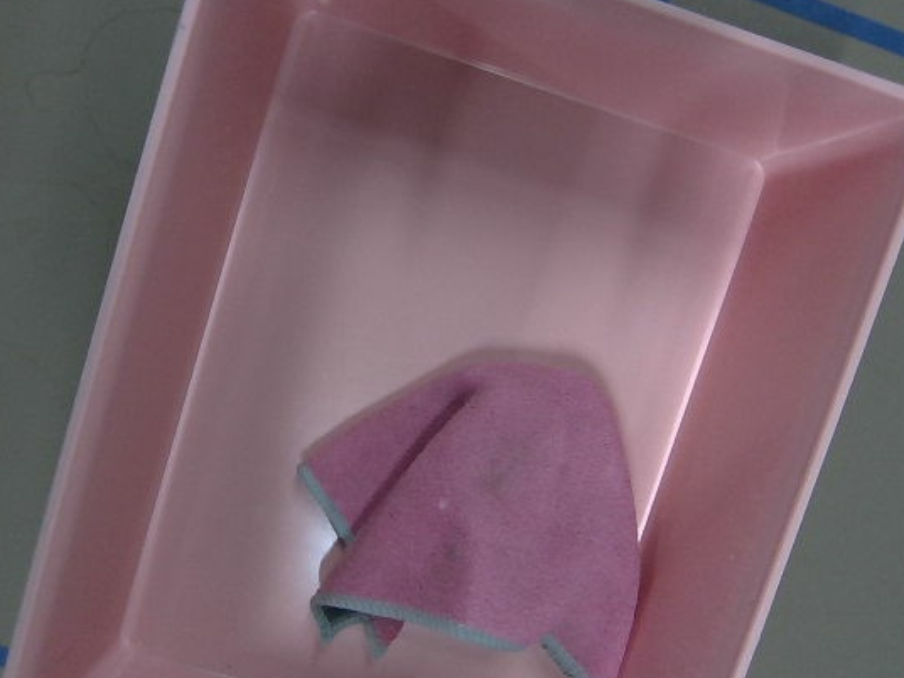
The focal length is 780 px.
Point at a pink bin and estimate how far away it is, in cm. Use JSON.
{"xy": [813, 387], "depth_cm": 27.6}
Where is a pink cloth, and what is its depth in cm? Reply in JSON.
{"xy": [493, 505], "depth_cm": 33.2}
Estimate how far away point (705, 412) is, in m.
0.348
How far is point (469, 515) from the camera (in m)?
0.329
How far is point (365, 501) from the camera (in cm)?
35.8
